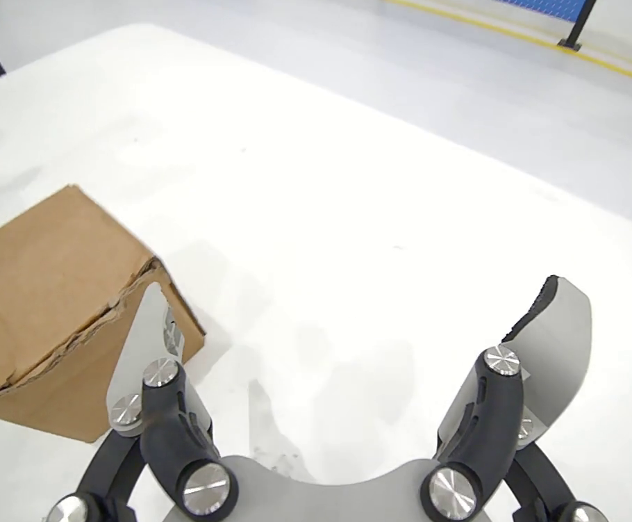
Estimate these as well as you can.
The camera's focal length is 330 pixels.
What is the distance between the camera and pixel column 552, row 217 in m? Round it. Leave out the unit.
0.3
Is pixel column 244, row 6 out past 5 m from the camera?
no
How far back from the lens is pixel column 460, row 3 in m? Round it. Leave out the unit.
2.2
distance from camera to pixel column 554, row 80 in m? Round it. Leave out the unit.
1.7
